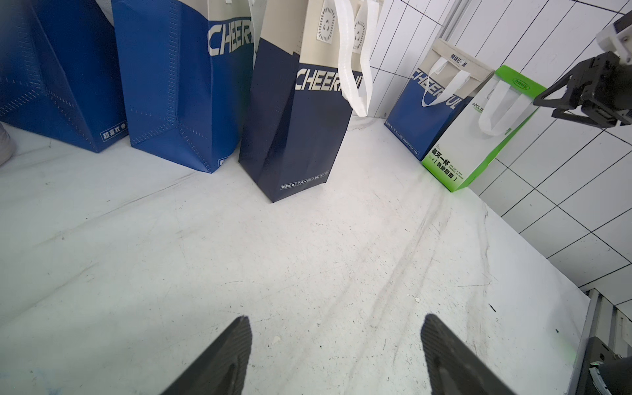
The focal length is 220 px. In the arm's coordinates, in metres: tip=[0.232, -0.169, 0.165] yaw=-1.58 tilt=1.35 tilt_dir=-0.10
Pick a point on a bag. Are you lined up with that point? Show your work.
Bag: at (69, 85)
Going straight down, the gripper lands: below the image
Error right in the image ~ -0.266 m
Error up in the image ~ 0.211 m
Image right, in the arm's axes = (cos(yaw), sin(yaw)) = (cos(-1.58), sin(-1.58)) = (-0.009, -1.000)
Image up, in the arm's axes = (-sin(yaw), cos(yaw)) = (1.000, -0.009)
Move = error right * image right + error up * image up = -0.266 * (-0.009, -1.000) + 0.211 * (1.000, -0.009) = (0.213, 0.264) m
Target = tip + move = (0.232, -0.169) + (0.213, 0.264) = (0.445, 0.095) m
Distance to move = sqrt(0.213**2 + 0.264**2) = 0.339 m
Lined up (within 0.02 m)? 0.339 >= 0.02, so no
